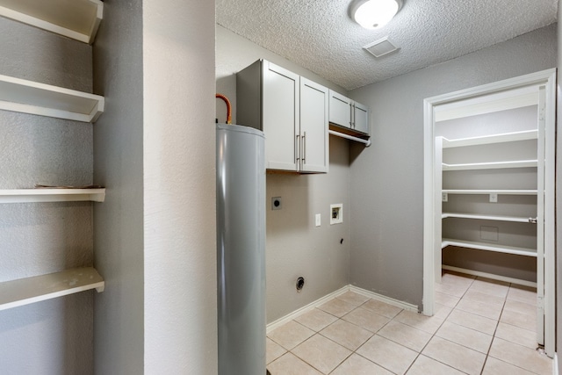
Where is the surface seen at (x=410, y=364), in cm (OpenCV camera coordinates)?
(95, 130, 179)

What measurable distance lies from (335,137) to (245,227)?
6.46 ft

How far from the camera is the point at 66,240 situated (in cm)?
125

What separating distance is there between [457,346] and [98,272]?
2.63 meters

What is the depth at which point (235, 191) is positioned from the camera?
3.92 feet

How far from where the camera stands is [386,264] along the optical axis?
2.75 metres

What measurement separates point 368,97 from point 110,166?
2750 millimetres

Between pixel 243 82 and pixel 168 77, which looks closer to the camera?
pixel 168 77

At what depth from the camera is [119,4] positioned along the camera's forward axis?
96 centimetres

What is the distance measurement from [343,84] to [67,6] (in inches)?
101

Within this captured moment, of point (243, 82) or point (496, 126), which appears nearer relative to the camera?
point (243, 82)

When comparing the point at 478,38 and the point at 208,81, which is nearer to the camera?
the point at 208,81

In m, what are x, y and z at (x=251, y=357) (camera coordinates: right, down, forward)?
(-0.15, 0.87, 1.24)

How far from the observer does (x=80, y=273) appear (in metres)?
1.22

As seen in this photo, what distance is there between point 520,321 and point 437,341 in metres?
1.02

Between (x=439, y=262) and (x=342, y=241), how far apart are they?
4.42ft

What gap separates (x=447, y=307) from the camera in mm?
2666

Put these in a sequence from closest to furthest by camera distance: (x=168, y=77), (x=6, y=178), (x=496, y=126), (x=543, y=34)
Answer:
(x=168, y=77) < (x=6, y=178) < (x=543, y=34) < (x=496, y=126)

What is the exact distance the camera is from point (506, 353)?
6.23 feet

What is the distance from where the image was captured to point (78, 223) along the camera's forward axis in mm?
1297

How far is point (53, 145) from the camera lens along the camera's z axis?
1.22 metres

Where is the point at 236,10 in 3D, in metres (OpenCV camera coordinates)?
(-0.31, -1.23, 1.70)

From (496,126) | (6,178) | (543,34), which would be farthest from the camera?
(496,126)
